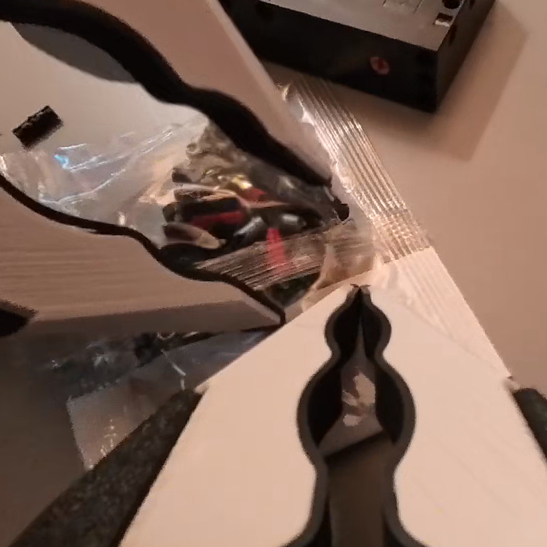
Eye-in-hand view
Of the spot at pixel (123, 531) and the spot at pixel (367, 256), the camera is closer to the spot at pixel (123, 531).
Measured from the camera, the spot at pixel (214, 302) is 130 mm away.
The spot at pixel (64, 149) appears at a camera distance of 215 mm.
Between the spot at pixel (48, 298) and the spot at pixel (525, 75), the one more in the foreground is the spot at pixel (48, 298).
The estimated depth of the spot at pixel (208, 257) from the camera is 175 mm.
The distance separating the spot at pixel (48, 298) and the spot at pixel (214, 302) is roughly 34 mm.
